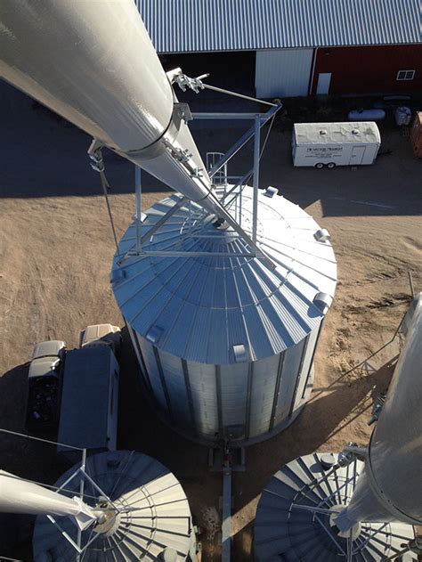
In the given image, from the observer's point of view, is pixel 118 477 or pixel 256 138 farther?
pixel 118 477

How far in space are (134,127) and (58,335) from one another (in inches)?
858

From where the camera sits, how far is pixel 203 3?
130 ft

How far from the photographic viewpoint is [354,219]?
33250mm

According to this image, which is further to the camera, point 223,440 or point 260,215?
point 223,440

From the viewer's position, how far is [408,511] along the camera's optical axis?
33.1ft

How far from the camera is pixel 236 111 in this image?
40375 mm

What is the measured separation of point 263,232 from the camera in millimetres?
18734

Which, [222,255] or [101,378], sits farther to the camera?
[101,378]

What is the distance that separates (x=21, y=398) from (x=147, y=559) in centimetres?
1328

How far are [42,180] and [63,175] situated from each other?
1658 millimetres

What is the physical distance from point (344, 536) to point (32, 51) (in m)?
16.9

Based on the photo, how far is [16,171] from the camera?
3741cm

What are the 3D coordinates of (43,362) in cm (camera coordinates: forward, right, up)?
(2558, -898, -433)

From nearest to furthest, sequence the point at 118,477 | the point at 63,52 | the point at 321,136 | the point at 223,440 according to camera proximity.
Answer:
the point at 63,52 → the point at 118,477 → the point at 223,440 → the point at 321,136

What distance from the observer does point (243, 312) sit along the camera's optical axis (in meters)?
17.4

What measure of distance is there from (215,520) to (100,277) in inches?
638

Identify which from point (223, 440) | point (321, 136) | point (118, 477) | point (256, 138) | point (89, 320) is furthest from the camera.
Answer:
point (321, 136)

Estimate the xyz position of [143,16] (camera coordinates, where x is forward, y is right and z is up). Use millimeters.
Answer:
(39406, -5540, 21791)

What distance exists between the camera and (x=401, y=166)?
118ft

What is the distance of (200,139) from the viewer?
3853 cm

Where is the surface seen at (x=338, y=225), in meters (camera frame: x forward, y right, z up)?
(33.00, 8.82, 3.81)

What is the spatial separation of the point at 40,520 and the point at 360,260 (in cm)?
2331
